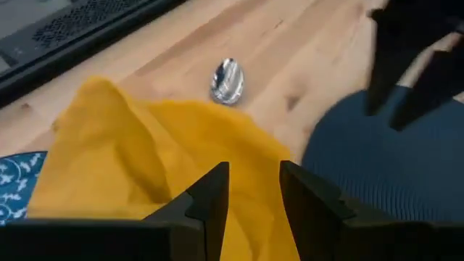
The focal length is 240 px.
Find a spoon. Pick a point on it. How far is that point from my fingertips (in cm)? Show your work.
Where the fingertips would meet: at (255, 173), depth ≈ 11.0 cm
Spoon: at (228, 78), depth ≈ 28.8 cm
Ahead = object depth - fingertip depth = 28.8 - 11.0 = 17.8 cm
Right of the fingertips ≈ -1.6 cm
Down from the fingertips ≈ -8.5 cm
Total distance = √(ahead² + right² + down²) = √(17.8² + (-1.6)² + (-8.5)²) = 19.8 cm
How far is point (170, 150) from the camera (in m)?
0.199
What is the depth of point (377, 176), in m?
0.272
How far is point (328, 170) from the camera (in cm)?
26.5
